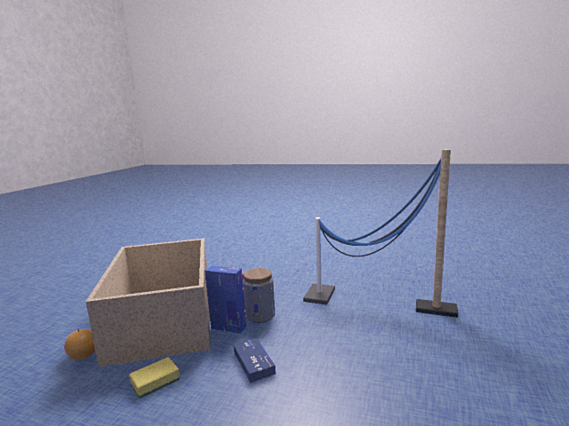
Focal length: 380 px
So how far is the sponge at pixel (154, 377) from the jar at pixel (259, 295)?
A) 16.6 centimetres
B) 8.4 centimetres
C) 32.7 centimetres
C
What's the camera depth reading for the spot at (133, 238)?
A) 105.8 centimetres
B) 186.2 centimetres
B
Tell me which of the sponge at pixel (154, 377) and the jar at pixel (259, 295) sits nearer to the lens.
A) the jar
B) the sponge
B
